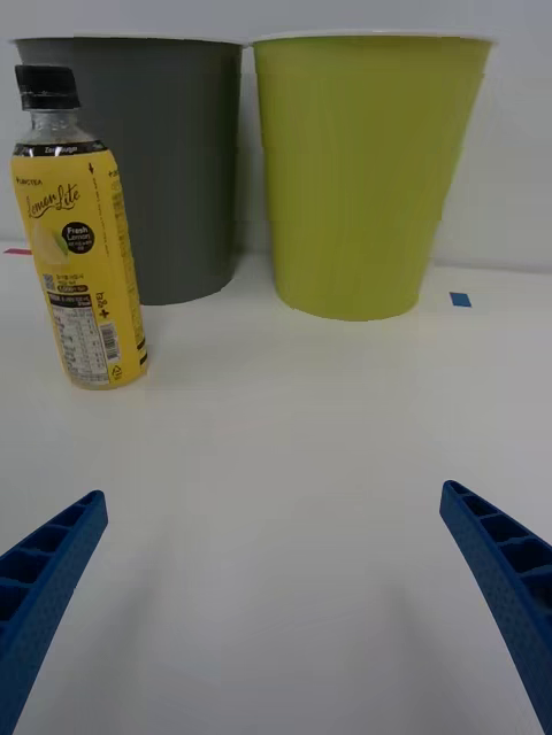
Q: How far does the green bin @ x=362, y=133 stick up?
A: 22.4 cm
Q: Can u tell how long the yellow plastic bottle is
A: 20.3 cm
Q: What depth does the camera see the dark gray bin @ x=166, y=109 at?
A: 36.2 cm
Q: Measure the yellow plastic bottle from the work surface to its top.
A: 20.2 cm
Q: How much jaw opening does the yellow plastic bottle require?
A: 6.1 cm
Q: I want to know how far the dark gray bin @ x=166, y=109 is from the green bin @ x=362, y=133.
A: 15.9 cm
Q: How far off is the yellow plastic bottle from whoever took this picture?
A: 26.0 cm
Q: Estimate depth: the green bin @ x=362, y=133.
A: 34.1 cm
